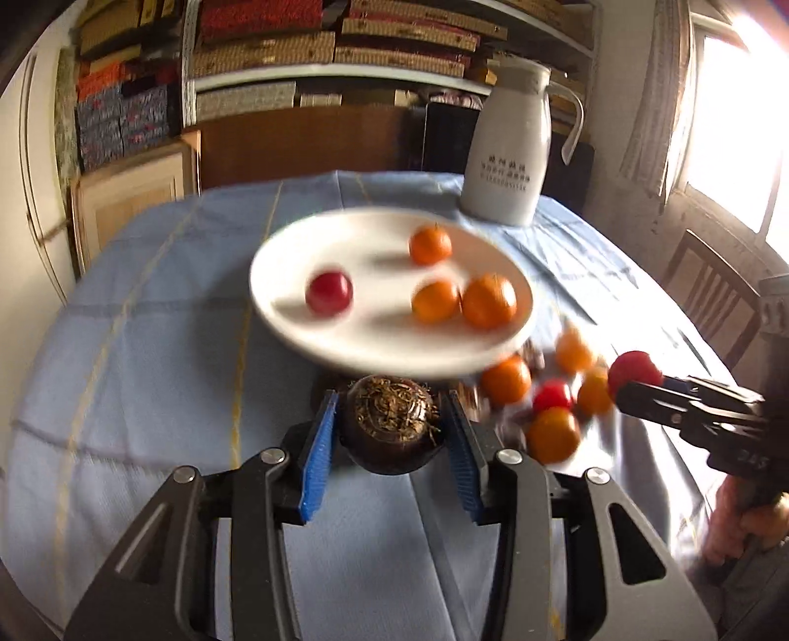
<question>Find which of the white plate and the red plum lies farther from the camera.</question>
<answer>the white plate</answer>
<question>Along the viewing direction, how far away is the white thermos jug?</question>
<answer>0.392 meters</answer>
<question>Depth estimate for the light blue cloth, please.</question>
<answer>0.242 meters</answer>
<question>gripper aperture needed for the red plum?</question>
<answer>0.038 meters</answer>
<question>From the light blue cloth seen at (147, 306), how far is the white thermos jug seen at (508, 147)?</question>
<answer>0.531 meters</answer>
